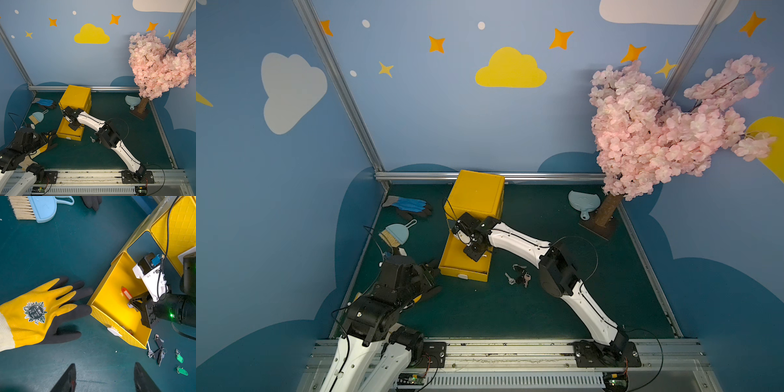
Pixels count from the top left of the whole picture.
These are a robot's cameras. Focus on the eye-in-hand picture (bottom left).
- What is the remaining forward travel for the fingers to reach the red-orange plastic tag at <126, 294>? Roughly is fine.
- ~24 centimetres
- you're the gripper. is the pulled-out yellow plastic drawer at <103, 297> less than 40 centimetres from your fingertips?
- Yes
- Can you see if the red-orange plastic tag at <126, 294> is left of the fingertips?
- No
